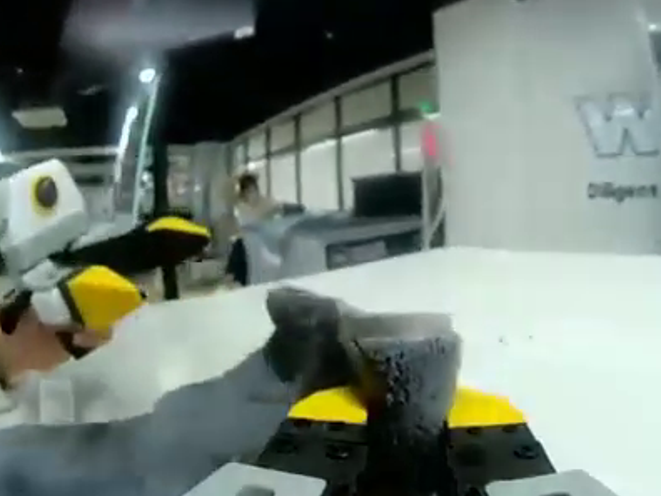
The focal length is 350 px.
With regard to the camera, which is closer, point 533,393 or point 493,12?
point 533,393

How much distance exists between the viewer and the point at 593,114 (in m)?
1.803

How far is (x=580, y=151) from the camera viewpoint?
193.1 centimetres

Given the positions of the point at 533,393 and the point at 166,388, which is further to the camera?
the point at 166,388

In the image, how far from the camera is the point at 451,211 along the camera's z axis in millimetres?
2704

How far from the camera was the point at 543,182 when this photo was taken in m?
2.178

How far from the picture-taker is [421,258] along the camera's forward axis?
2.905 ft

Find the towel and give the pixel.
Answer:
[126, 460]

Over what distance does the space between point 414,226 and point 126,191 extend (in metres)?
2.452

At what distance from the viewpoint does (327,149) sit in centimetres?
476.9

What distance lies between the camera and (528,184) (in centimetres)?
224.3

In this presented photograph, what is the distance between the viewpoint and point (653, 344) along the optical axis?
22.5 centimetres

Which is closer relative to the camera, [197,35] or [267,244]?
[197,35]

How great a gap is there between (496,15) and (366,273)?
101.53 inches

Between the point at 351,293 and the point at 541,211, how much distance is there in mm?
2215

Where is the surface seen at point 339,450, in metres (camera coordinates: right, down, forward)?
(0.000, 0.046, 0.071)

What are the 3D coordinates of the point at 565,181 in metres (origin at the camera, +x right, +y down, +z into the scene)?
(1.623, -0.458, 2.053)

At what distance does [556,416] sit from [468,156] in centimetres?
264.7
